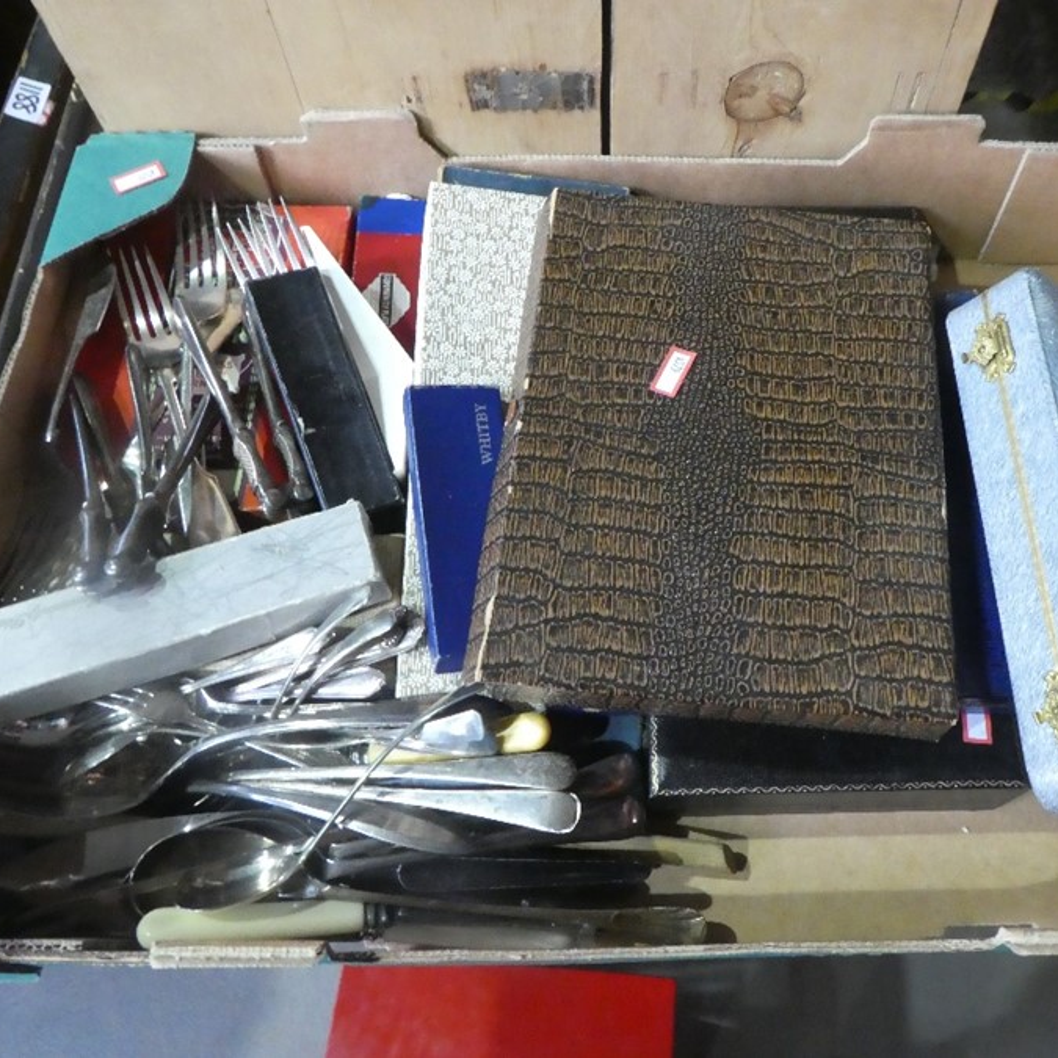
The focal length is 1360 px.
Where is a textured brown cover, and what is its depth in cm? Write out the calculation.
Pixel: (723, 474)
Edges: (718, 206), (732, 718)
Span in pixels = √((732 − 718)² + (718 − 206)²) = 512 px
True span ≈ 24.1 cm
Distance = focal length × true span ÷ span in pixels = 1360 × 24.1 ÷ 512 = 64.0 cm
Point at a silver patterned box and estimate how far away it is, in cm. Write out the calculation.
Pixel: (466, 334)
Edges: (409, 692), (485, 188)
Span in pixels = √((485 − 409)² + (692 − 188)²) = 510 px
True span ≈ 27.0 cm
Distance = focal length × true span ÷ span in pixels = 1360 × 27.0 ÷ 510 = 72.0 cm
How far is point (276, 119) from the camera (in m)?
0.744
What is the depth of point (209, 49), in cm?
69.5
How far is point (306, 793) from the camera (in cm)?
65.1
